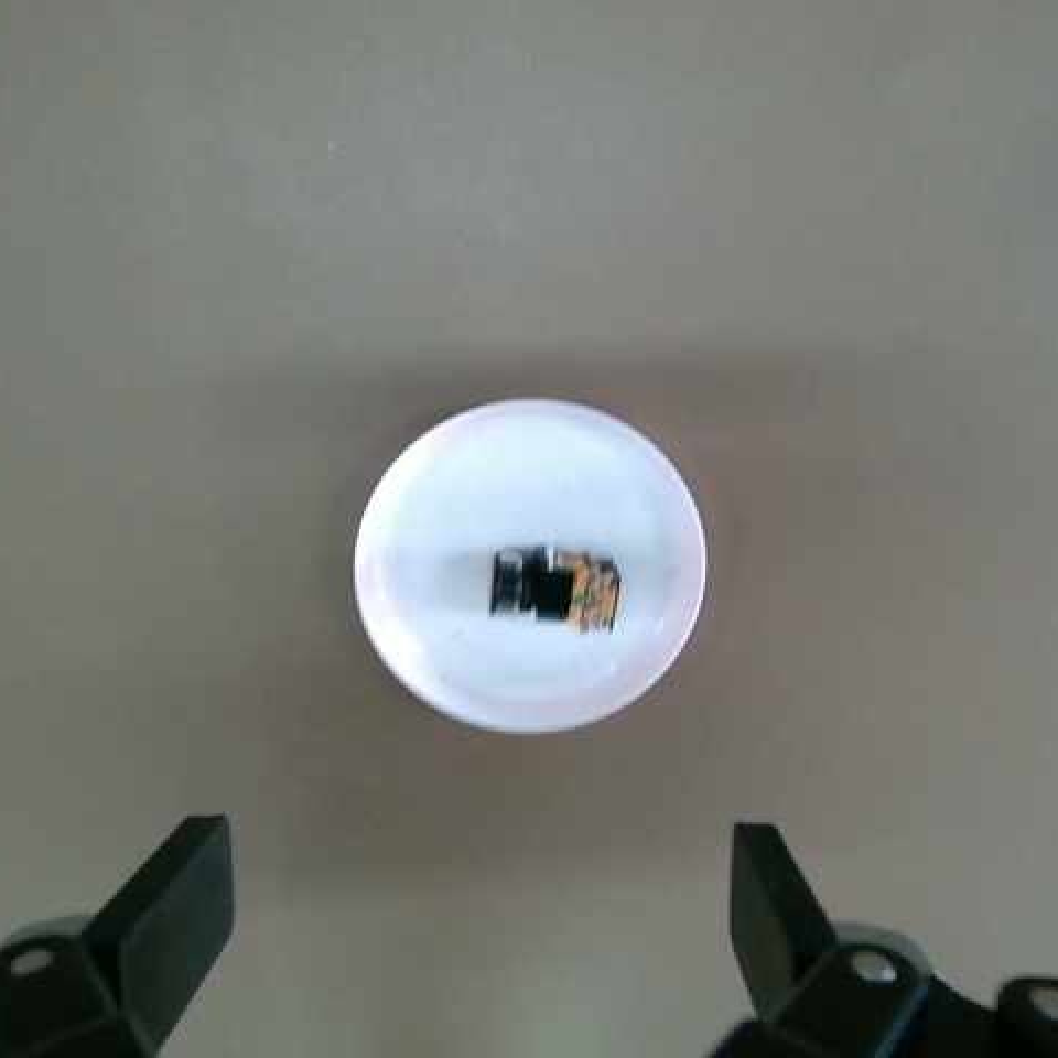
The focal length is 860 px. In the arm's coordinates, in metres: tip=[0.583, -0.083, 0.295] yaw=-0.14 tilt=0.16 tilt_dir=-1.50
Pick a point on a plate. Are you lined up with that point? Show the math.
Plate: pixel (512, 474)
Spot straight below the gripper: (499, 494)
Offset right in the picture ≈ 0.007 m
Offset up in the picture ≈ 0.011 m
Picture right, in the arm's axes = (cos(yaw), sin(yaw)) = (cos(-0.14), sin(-0.14)) = (0.990, -0.140)
Picture up, in the arm's axes = (-sin(yaw), cos(yaw)) = (0.140, 0.990)
Move = offset right · picture right + offset up · picture up = 0.007 · (0.990, -0.140) + 0.011 · (0.140, 0.990) = (0.008, 0.010) m
Goal = tip + move = (0.583, -0.083) + (0.008, 0.010) = (0.591, -0.073) m
Distance to move = √(0.008² + 0.010²) = 0.013 m
Lined up (within 0.02 m)? 0.013 < 0.02, so yes
